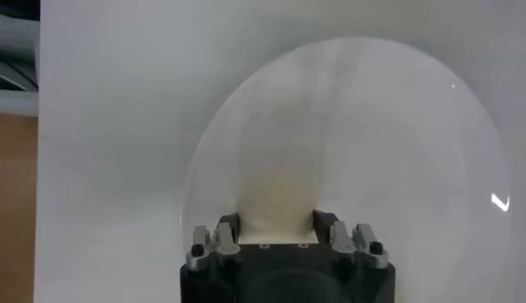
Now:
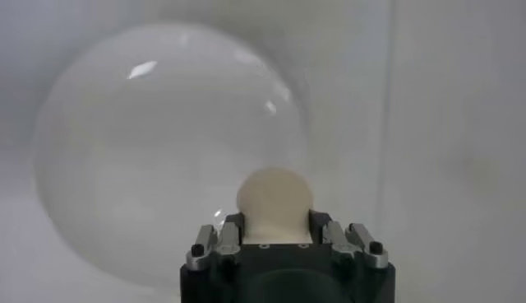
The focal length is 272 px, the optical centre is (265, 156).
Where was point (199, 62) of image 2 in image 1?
[375, 89]
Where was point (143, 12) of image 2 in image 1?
[308, 26]
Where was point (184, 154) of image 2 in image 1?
[348, 211]
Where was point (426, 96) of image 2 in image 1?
out of view
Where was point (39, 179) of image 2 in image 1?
[180, 242]
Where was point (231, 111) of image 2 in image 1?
[409, 154]
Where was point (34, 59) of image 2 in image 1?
[183, 91]
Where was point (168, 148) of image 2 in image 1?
[329, 203]
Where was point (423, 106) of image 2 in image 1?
out of view
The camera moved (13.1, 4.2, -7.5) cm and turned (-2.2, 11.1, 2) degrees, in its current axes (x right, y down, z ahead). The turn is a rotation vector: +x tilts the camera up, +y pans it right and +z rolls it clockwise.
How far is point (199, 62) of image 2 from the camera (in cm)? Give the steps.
In image 1: (375, 89)
Lens distortion: small
Without the rotation = (375, 89) rotated by (2.2, -11.1, -2) degrees = (316, 79)
Shift in x = 316 − 199 = 117 px
Pixels from centre = 316 − 265 = 51 px
Depth = (focal length × move right − pixels from centre × move ahead) ÷ shift = (272 × 13.1 − 51 × (-7.5)) ÷ 117 = (3563.2 − (-382.5)) ÷ 117 = 3945.7 ÷ 117 = 33.7 cm
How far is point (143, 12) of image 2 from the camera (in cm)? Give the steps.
In image 1: (308, 26)
Lens distortion: small
Without the rotation = (308, 26) rotated by (2.2, -11.1, -2) degrees = (250, 14)
Shift in x = 250 − 143 = 107 px
Pixels from centre = 250 − 265 = -15 px
Depth = (focal length × move right − pixels from centre × move ahead) ÷ shift = (272 × 13.1 − (-15) × (-7.5)) ÷ 107 = (3563.2 − 112.5) ÷ 107 = 3450.7 ÷ 107 = 32.2 cm
